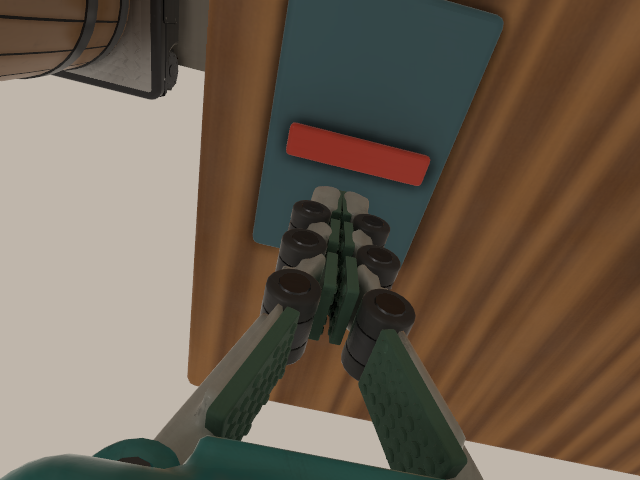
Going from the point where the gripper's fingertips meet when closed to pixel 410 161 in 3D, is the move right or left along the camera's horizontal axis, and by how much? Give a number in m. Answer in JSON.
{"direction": "right", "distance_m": 0.050}

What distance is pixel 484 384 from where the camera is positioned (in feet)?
1.149

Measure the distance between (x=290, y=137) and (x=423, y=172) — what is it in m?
0.086

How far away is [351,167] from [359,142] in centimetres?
1.6

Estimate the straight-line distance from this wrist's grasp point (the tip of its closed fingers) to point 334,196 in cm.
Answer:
1.4

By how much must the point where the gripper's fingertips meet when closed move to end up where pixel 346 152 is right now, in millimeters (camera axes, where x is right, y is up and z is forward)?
(10, 49, 68)

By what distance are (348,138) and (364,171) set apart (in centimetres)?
2.3

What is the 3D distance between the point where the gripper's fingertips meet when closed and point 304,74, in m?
0.112

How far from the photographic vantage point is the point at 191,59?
0.930 m

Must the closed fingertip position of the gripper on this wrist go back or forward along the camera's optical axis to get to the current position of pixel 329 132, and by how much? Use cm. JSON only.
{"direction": "forward", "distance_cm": 6.5}

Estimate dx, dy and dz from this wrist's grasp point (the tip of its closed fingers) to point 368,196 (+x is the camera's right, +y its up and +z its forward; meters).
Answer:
(0.027, 0.026, 0.096)

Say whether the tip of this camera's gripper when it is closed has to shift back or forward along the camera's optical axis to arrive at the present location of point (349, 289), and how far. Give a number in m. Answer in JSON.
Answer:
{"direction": "back", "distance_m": 0.052}

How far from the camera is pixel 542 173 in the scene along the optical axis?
24.2 centimetres

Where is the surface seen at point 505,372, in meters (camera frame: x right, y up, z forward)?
(0.180, -0.129, 0.340)

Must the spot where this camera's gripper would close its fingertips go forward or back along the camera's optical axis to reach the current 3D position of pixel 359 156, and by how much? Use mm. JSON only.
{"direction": "forward", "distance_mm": 69}

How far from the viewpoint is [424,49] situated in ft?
0.652

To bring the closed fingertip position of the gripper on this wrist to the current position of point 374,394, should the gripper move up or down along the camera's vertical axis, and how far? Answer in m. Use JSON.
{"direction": "down", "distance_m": 0.044}

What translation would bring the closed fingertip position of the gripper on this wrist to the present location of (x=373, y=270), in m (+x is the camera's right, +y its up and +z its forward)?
(0.010, -0.014, -0.041)

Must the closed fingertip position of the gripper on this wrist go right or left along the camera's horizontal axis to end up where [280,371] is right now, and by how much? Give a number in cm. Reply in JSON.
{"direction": "left", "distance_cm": 1.7}

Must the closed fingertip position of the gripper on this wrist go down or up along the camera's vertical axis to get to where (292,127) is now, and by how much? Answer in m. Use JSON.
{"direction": "up", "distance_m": 0.063}
